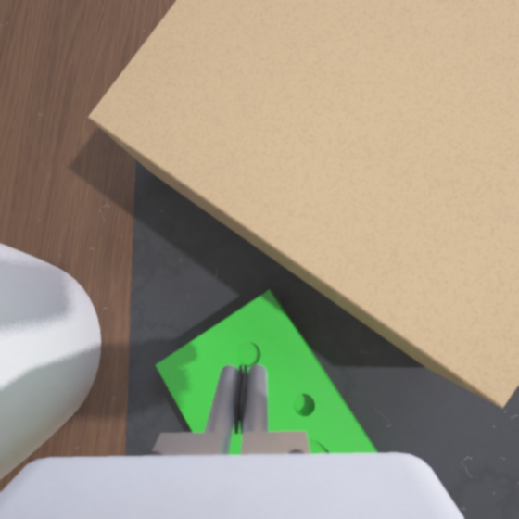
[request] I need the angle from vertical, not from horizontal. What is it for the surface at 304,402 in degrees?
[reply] 90°
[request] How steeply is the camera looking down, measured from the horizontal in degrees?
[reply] 81°
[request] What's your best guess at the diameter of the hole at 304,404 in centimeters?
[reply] 1.4 centimeters
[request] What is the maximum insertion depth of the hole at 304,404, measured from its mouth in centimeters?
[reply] 0.8 centimeters
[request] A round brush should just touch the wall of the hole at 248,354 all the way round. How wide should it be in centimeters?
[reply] 1.6 centimeters
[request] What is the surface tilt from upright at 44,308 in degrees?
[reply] 8°
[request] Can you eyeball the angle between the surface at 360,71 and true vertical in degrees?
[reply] 90°
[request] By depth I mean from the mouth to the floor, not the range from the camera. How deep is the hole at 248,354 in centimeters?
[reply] 0.4 centimeters
